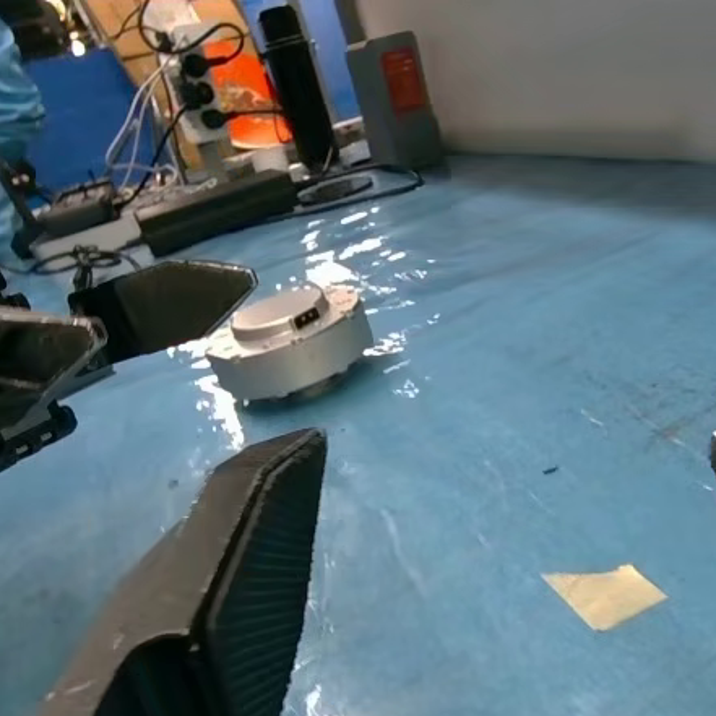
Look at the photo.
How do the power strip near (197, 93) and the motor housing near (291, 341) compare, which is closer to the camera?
The motor housing is nearer the lens.
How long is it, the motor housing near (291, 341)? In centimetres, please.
Approximately 8.6 cm.
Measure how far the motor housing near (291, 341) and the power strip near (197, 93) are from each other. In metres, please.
It's about 0.722 m.
